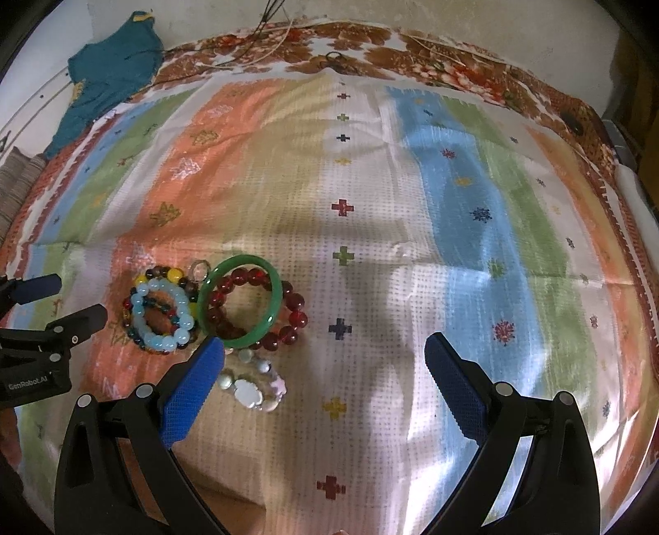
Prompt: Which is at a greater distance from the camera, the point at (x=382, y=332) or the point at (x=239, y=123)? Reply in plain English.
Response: The point at (x=239, y=123) is further away.

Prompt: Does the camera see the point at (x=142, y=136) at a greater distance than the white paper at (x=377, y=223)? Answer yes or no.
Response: I don't see a white paper.

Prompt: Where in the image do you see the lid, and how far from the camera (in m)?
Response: I can't see the lid here.

